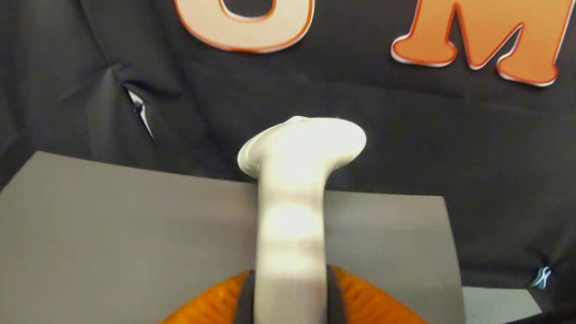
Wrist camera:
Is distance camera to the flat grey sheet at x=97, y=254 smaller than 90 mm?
no
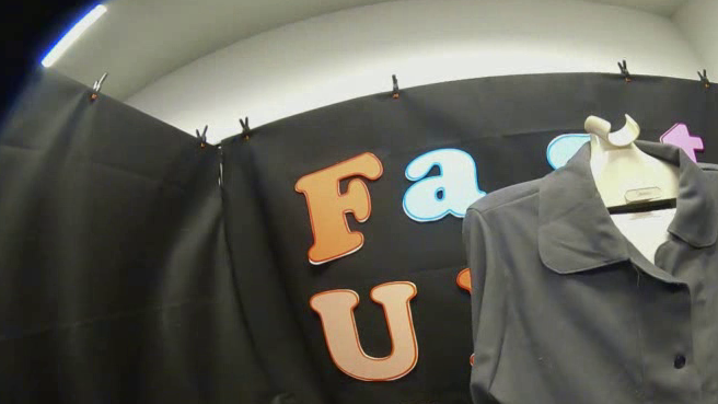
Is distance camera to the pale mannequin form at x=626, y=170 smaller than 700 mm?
yes
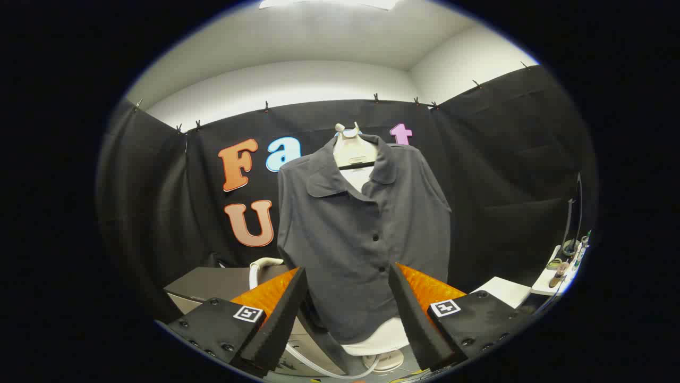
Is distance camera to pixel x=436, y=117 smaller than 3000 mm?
yes
